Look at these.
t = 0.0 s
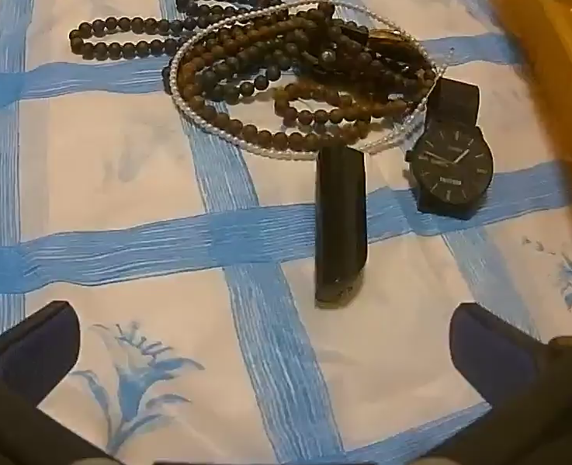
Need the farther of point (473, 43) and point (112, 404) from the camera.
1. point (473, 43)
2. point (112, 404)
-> 1.
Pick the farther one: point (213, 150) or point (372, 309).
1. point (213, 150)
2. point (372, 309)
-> 1.
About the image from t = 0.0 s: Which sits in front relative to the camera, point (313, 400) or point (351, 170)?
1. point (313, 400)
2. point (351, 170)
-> 1.
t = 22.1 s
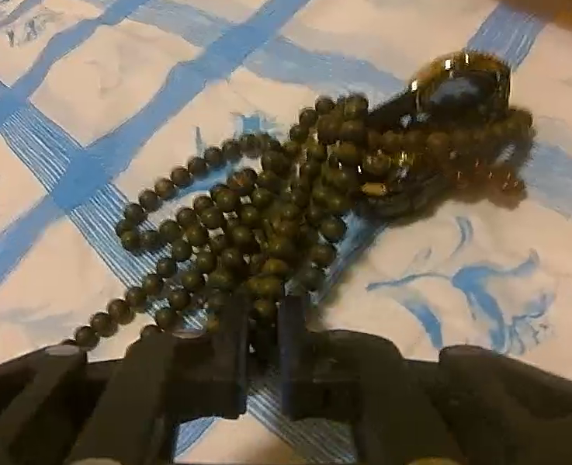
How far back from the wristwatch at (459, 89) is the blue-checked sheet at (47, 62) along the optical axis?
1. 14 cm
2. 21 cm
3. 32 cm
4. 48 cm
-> 1.
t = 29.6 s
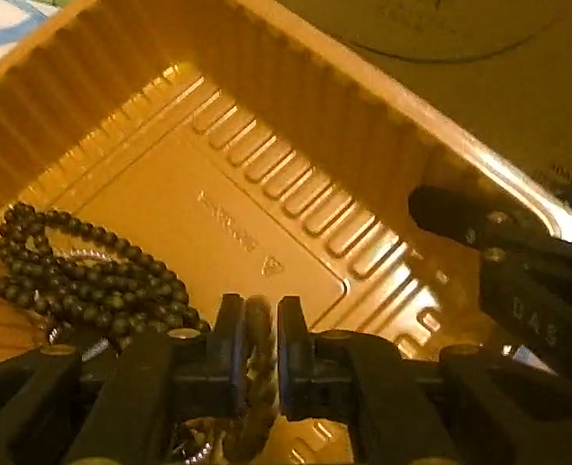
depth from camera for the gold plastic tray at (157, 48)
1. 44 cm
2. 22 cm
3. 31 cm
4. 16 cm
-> 3.
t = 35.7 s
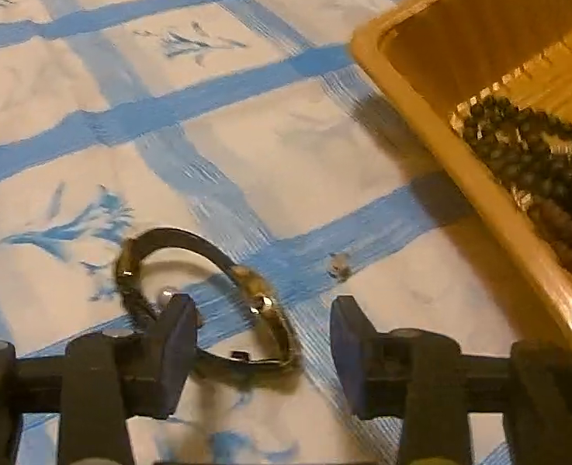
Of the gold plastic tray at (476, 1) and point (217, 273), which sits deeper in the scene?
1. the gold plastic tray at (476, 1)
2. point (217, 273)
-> 1.
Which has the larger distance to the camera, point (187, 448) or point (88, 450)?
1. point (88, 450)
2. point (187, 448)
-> 2.
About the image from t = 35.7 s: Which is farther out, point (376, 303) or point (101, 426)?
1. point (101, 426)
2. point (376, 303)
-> 2.
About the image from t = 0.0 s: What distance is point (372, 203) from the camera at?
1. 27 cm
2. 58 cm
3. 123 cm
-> 1.
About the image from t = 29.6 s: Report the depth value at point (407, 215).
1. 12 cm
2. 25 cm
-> 2.
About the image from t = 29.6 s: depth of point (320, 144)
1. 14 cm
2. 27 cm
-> 2.
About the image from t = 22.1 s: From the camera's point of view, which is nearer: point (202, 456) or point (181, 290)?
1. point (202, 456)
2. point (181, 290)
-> 1.
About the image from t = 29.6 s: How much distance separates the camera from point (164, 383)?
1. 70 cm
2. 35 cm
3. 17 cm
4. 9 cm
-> 4.
